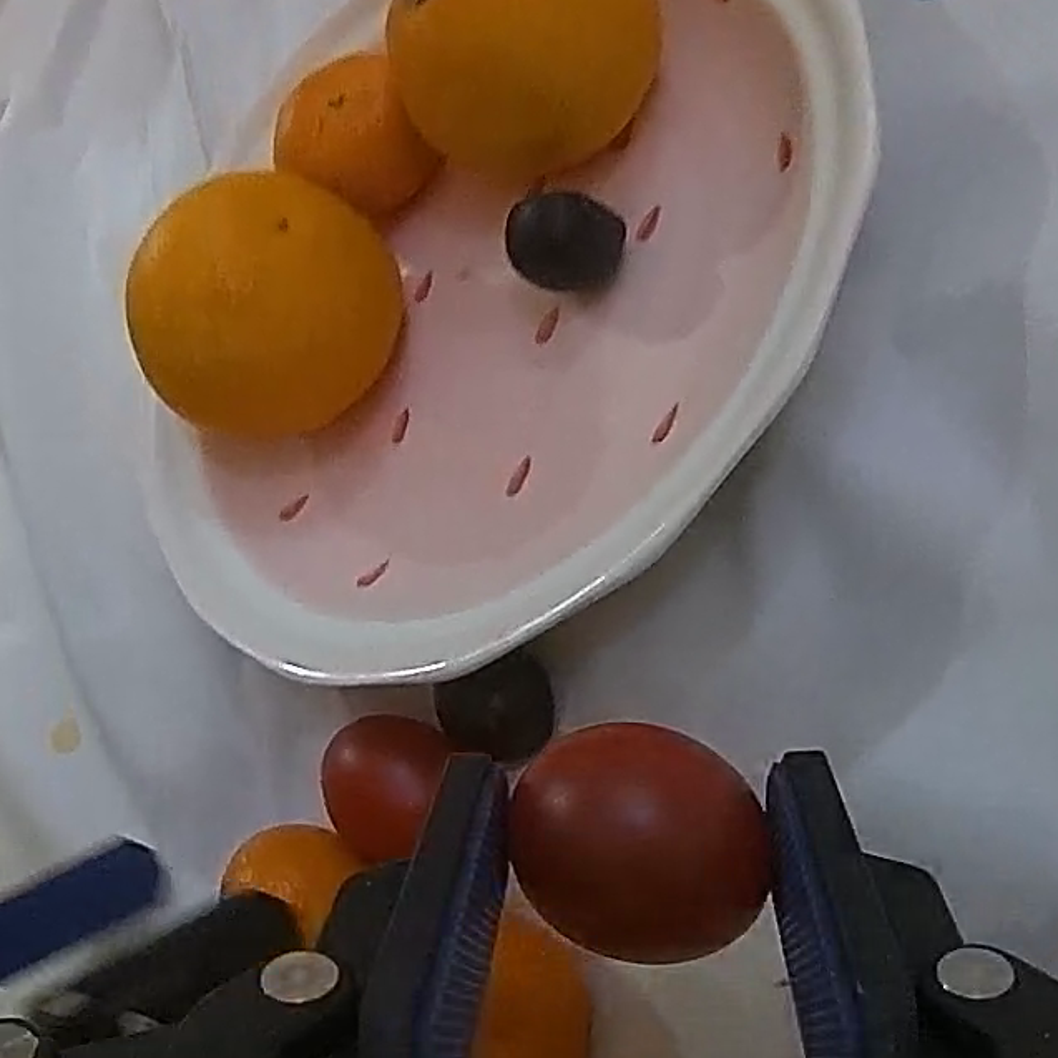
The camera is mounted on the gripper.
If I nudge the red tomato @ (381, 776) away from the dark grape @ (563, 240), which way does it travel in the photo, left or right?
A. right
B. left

B

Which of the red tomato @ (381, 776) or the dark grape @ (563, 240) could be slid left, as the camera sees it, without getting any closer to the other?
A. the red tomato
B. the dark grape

A

